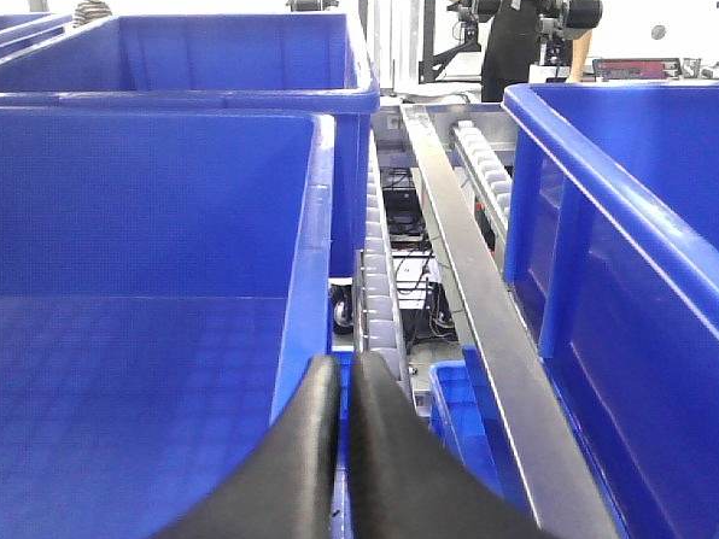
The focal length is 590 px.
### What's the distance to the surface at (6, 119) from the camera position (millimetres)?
412

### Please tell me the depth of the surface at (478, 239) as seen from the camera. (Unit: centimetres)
54.1

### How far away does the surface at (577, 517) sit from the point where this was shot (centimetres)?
28.2

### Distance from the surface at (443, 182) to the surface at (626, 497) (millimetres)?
410

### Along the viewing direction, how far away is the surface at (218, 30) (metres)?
0.838

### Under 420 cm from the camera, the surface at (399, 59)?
yes

